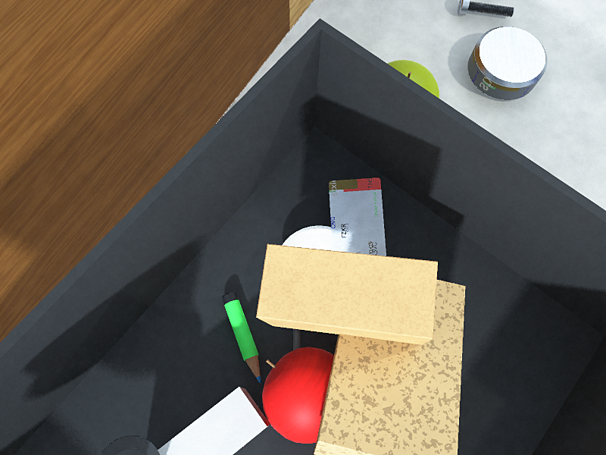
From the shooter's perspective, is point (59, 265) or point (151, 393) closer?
point (151, 393)

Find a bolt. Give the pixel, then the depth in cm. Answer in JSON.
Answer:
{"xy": [484, 8], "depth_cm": 66.1}

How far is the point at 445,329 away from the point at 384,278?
0.10 metres

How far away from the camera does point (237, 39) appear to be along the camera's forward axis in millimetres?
1037

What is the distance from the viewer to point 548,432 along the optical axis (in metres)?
0.51

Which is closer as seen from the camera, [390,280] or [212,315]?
[390,280]

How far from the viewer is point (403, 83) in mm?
444

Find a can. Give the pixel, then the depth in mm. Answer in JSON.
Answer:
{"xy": [507, 63], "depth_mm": 612}

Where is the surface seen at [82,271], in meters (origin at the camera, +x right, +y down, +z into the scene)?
(-0.161, 0.032, 0.389)

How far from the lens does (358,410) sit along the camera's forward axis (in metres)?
0.40

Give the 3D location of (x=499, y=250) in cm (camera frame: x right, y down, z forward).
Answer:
(20.5, 2.4, 55.4)

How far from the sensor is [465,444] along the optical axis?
1.673ft

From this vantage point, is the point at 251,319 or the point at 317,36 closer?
the point at 317,36

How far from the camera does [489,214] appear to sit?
0.51 meters

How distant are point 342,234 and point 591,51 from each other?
0.41m

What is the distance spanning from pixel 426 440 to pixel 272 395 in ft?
0.44

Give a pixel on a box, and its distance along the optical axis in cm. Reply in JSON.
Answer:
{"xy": [398, 390], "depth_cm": 40.9}

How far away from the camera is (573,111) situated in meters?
0.63

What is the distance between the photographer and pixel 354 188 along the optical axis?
0.55m

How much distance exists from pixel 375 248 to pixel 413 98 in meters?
0.16
